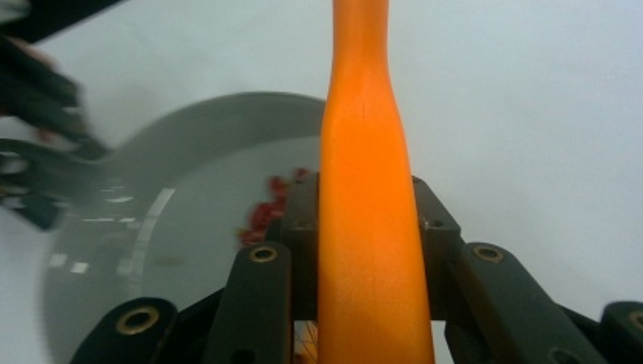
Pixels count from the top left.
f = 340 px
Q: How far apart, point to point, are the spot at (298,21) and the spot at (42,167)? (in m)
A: 0.210 m
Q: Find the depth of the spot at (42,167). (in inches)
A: 7.3 in
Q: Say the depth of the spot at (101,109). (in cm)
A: 27.0 cm
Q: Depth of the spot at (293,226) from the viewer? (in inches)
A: 3.1 in
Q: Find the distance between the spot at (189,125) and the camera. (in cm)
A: 20.6 cm
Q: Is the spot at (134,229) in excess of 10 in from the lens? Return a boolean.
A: False
